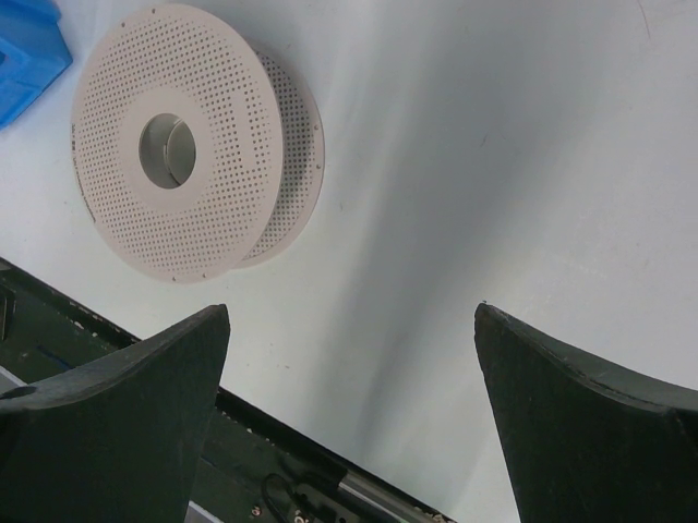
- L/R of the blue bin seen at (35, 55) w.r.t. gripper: left
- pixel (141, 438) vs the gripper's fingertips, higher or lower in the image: lower
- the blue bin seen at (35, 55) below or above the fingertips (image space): above
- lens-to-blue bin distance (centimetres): 37.5
